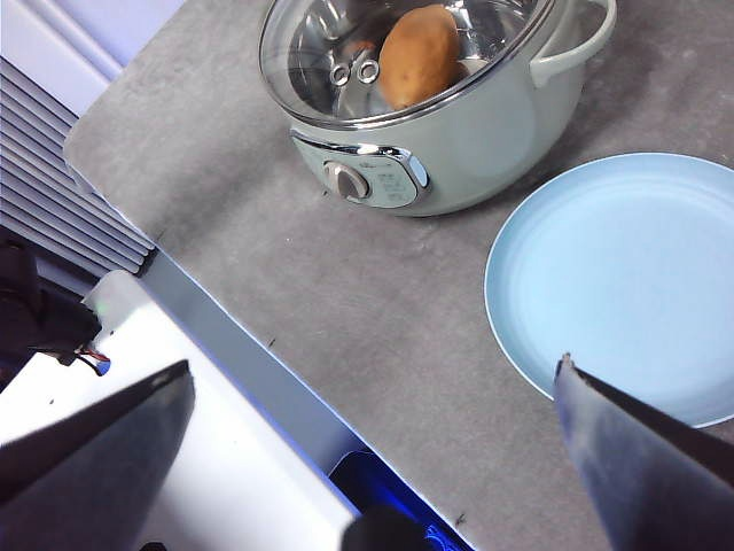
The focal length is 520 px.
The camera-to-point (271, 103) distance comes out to 615 millimeters.
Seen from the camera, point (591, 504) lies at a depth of 322 millimeters.
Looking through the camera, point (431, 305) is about 423 millimeters away.
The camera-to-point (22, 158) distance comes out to 1342 millimeters.
